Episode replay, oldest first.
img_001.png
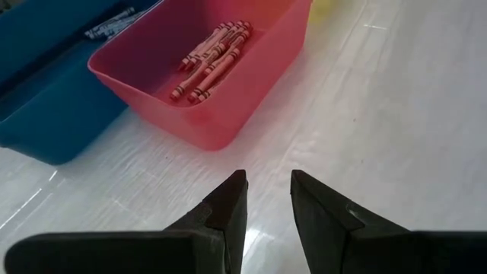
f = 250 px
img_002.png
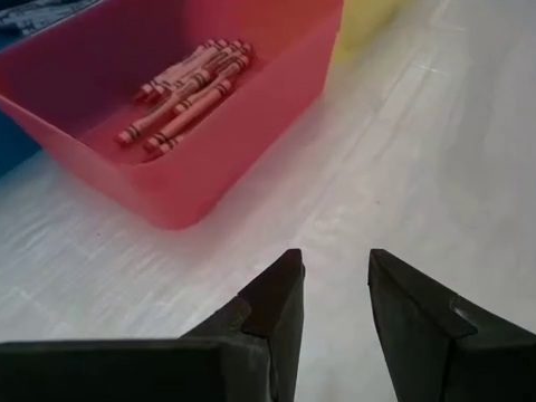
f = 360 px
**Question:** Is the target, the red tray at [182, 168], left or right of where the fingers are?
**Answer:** left

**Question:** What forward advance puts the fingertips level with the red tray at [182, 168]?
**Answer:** ~0.066 meters

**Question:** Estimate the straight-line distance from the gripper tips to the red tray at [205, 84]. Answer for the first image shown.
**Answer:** ~0.167 meters

